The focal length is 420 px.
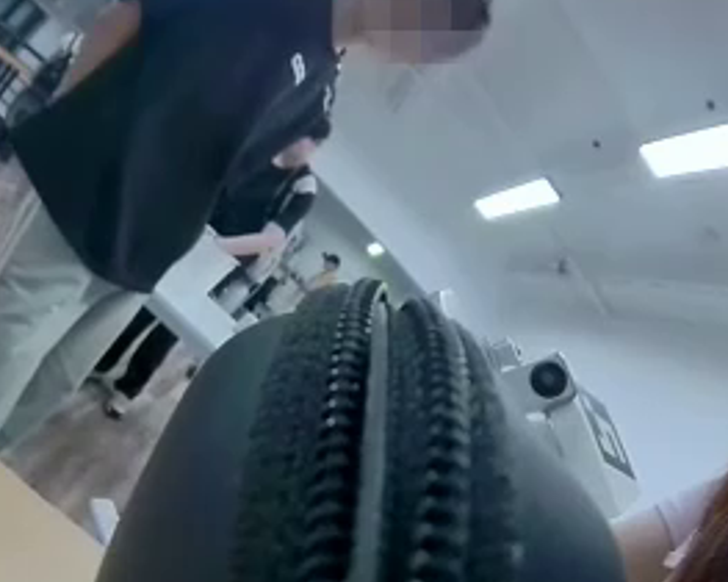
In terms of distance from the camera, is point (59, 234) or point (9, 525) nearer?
point (9, 525)

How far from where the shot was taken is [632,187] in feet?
8.646

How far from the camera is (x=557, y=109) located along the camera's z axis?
8.950 ft

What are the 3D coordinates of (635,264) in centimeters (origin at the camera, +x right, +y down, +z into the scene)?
(203.3, -28.7, 298.9)

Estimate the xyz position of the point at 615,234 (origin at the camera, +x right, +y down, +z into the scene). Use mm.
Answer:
(1846, -492, 2981)

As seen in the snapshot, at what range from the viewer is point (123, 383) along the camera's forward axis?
1.827m

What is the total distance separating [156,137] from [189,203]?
13.9 centimetres

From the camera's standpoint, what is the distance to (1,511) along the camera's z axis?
0.259m

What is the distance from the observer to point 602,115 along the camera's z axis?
249.4 centimetres

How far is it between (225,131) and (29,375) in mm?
540

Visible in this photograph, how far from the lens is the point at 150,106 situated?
0.589 m

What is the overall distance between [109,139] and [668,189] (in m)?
2.940

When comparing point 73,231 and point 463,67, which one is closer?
point 73,231

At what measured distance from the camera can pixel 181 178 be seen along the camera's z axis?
2.244ft

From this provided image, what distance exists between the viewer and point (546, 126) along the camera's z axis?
2.879m

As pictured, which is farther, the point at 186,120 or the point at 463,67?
the point at 463,67

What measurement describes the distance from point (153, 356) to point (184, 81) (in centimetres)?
159.3

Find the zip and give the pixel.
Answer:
(358, 550)
